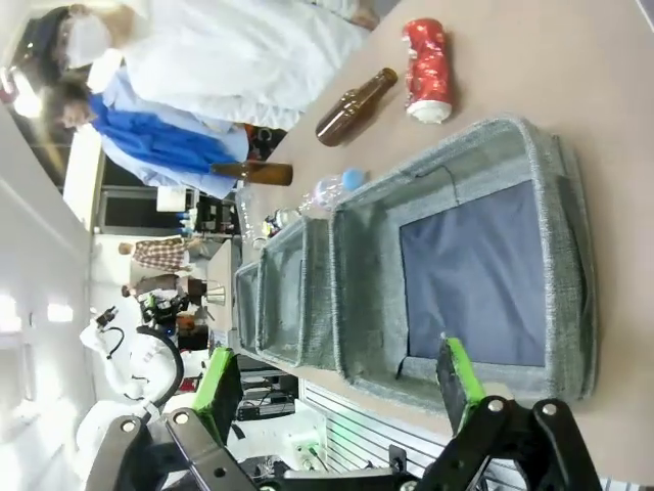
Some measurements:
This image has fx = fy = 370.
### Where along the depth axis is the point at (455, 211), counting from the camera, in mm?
I'd say 367 millimetres.

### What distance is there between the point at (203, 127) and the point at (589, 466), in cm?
135.6 centimetres or so.

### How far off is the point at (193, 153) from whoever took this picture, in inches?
Estimated at 49.3 inches.

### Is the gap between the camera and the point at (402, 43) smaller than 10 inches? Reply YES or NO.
NO

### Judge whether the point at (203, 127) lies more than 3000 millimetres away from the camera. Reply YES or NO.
NO

